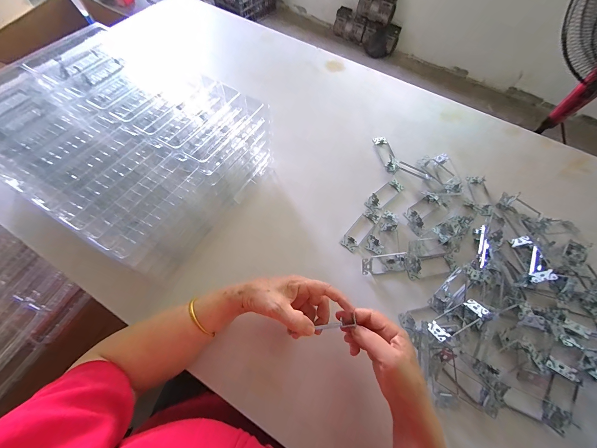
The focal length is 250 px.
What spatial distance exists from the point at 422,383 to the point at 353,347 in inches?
3.94

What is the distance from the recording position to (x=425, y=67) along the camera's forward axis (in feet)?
6.78

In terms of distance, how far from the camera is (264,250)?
19.79 inches

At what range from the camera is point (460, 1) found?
1.93 m

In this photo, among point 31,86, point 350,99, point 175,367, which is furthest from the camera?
point 350,99

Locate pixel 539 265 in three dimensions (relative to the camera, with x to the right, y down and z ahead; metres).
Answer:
(0.492, 0.084, 0.517)

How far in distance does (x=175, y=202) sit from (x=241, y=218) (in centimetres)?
15.1

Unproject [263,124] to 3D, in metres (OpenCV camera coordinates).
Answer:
(-0.066, -0.185, 0.472)

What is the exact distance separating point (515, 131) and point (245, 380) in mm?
925

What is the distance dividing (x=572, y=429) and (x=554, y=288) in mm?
237

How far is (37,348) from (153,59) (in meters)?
0.80

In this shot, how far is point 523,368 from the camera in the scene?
0.42 metres

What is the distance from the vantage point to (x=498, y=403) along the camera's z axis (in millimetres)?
386

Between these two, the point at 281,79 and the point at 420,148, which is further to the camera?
the point at 281,79

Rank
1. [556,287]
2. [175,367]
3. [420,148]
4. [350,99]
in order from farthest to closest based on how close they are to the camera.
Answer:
[350,99] > [420,148] > [556,287] > [175,367]

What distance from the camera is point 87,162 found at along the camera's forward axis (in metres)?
0.40

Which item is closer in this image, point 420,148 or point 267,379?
point 267,379

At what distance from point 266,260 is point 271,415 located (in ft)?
0.82

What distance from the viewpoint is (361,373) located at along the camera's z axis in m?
0.38

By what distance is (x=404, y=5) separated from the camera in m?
2.11

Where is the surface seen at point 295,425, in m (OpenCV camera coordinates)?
(-0.005, 0.305, 0.383)

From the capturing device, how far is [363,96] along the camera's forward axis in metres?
0.74

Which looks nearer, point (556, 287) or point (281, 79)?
point (556, 287)
